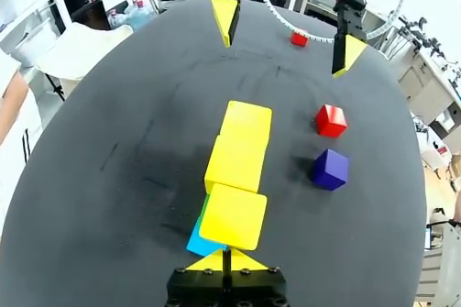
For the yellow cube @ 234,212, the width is 31 mm.
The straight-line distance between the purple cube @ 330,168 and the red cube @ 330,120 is 69 mm.
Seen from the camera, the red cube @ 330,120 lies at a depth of 207 mm.
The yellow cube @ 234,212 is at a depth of 101 mm.
